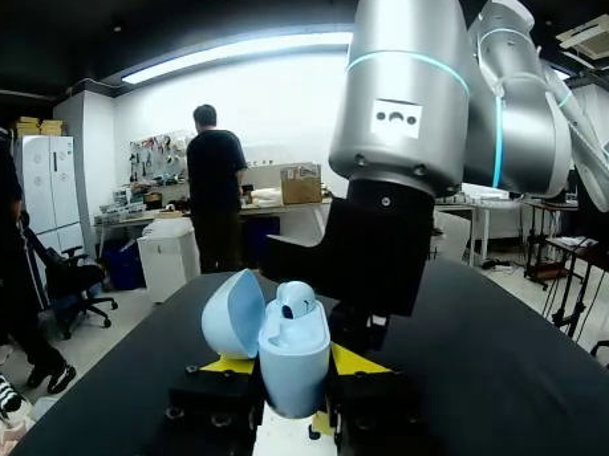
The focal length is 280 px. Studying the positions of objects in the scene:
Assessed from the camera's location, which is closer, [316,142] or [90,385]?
[90,385]

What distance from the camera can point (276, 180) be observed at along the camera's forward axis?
294.1 cm

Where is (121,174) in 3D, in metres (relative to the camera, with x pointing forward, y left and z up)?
(3.231, 2.521, 0.772)

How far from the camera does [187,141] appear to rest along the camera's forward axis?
3.052 meters

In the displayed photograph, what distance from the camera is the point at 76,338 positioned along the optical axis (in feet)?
5.078

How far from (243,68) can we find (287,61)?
53.7cm

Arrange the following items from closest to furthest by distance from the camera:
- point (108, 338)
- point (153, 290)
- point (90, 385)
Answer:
point (90, 385) → point (108, 338) → point (153, 290)

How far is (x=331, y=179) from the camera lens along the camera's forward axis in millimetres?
3064

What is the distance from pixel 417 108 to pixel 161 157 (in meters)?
3.606

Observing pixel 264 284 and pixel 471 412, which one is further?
pixel 264 284

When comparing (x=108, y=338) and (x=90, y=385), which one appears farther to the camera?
(x=108, y=338)

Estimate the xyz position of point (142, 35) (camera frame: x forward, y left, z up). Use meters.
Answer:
(2.412, 1.970, 2.421)

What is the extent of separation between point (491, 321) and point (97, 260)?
11.213ft

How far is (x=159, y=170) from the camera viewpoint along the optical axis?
314.4cm

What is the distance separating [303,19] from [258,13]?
50.1cm

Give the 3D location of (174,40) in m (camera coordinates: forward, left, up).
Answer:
(2.452, 1.483, 2.200)

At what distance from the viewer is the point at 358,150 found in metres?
0.156

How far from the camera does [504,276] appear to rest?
220.4 cm

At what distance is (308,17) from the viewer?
7.743 ft

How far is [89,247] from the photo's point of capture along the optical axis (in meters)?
2.721

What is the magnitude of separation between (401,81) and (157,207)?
343.0cm

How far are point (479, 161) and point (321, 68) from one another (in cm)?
325.9

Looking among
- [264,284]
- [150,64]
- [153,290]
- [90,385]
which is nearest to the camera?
[90,385]
